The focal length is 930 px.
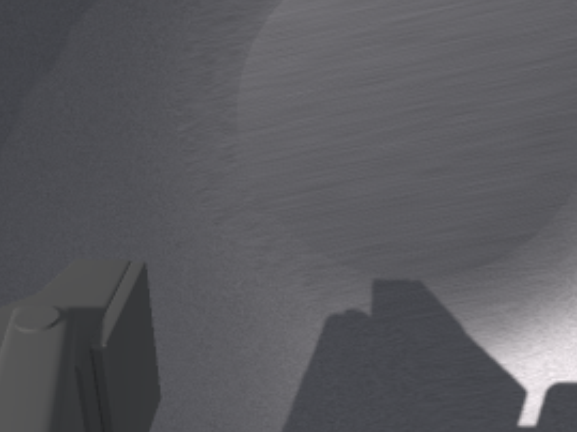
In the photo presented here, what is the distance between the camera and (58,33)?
16.5cm

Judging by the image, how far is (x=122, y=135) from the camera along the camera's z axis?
0.182 m

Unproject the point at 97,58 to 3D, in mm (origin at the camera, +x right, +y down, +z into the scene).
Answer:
(-34, -28, 172)

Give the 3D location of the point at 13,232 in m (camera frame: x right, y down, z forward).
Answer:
(-0.049, 0.003, 0.174)

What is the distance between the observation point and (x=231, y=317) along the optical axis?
19.9cm

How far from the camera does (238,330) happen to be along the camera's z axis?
0.655 feet

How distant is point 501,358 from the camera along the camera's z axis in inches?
7.83

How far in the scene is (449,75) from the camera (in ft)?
0.581

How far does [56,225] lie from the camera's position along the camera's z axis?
18.0 centimetres

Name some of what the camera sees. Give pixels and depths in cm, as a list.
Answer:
- bowl (428,63): 17.6 cm

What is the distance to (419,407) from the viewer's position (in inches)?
7.91
